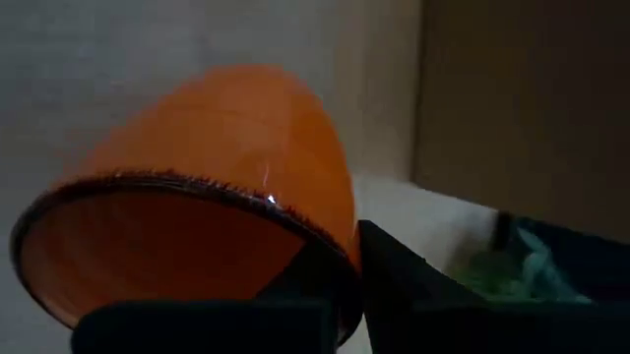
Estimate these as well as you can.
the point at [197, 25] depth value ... 161 mm.
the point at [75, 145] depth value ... 134 mm.
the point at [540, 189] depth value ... 217 mm.
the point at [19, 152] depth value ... 123 mm.
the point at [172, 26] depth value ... 153 mm.
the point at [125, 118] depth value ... 145 mm.
